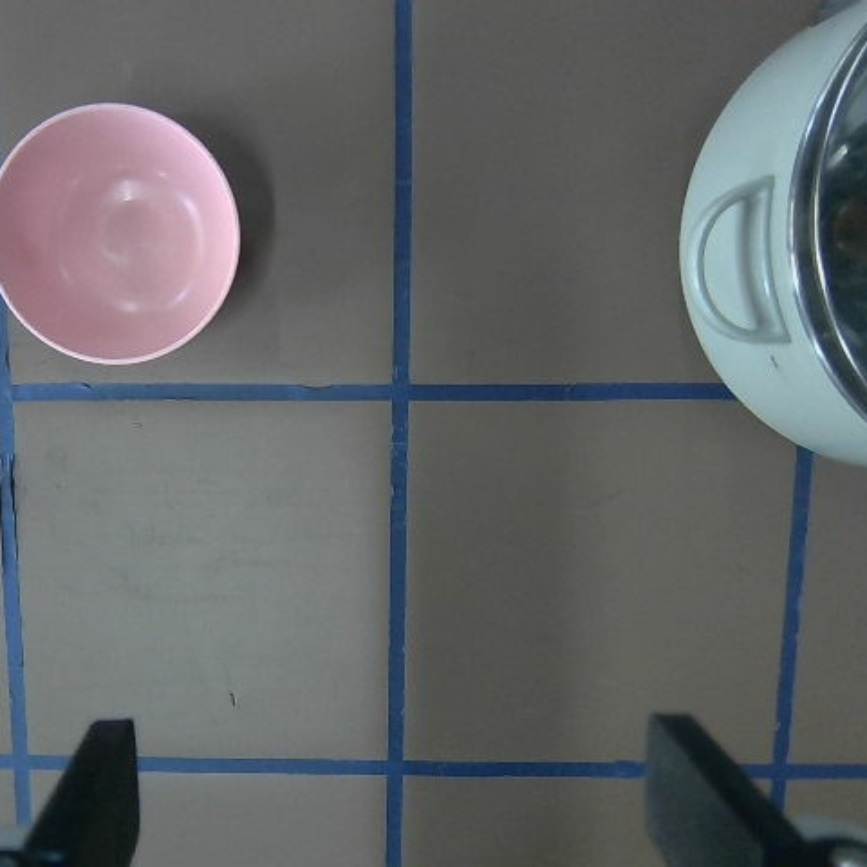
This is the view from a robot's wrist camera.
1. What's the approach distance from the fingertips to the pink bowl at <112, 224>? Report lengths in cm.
roughly 33.9 centimetres
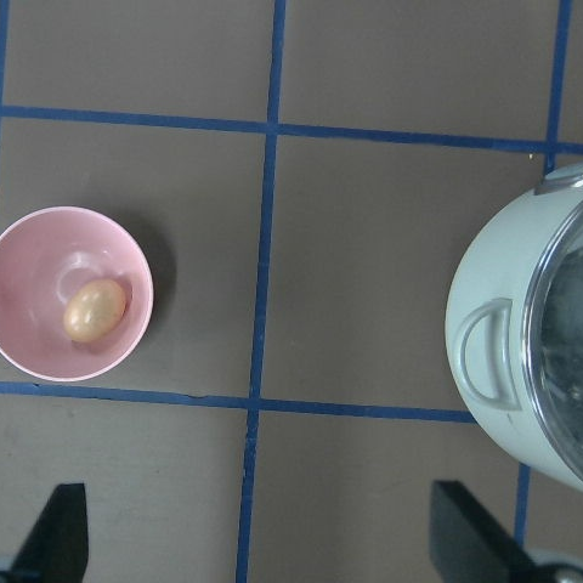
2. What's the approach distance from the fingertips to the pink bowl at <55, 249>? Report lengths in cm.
roughly 31.5 centimetres
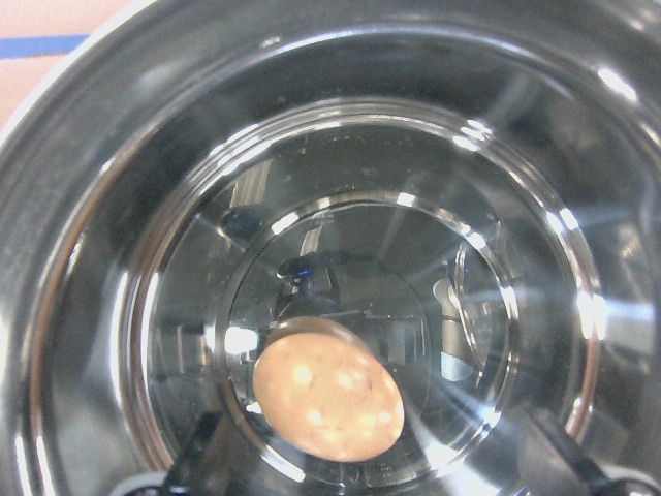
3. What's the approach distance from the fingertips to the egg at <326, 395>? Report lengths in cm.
roughly 1.2 centimetres
